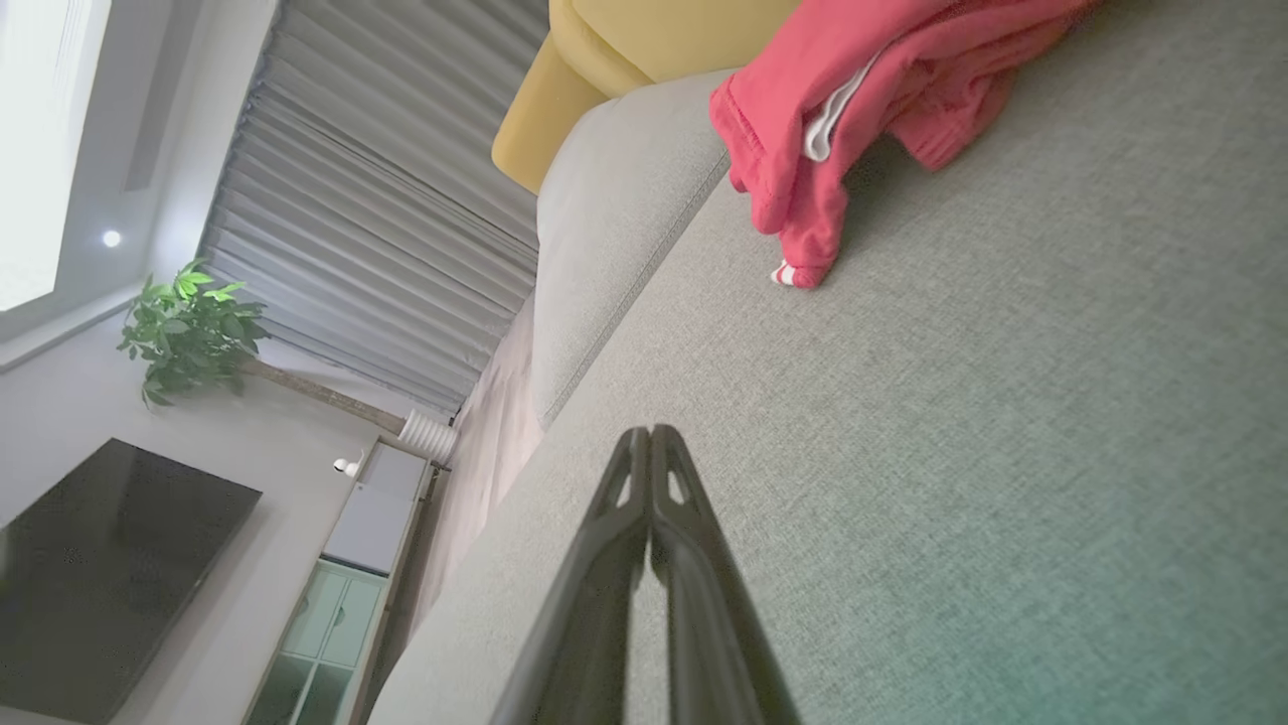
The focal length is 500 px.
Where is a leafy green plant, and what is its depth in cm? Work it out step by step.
Pixel: (186, 327)
Endpoints: (160, 405), (215, 283)
Size in the image = √((215 − 160)² + (405 − 283)²) = 134 px
Actual size ≈ 78.8 cm
Depth = focal length × actual size ÷ size in the image = 500 × 78.8 ÷ 134 = 294.0 cm
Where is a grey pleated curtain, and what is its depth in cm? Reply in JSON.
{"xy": [372, 233], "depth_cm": 344.3}
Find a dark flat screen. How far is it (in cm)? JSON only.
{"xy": [111, 574], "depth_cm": 190.4}
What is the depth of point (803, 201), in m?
0.206
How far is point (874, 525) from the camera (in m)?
0.146
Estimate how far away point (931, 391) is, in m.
0.149
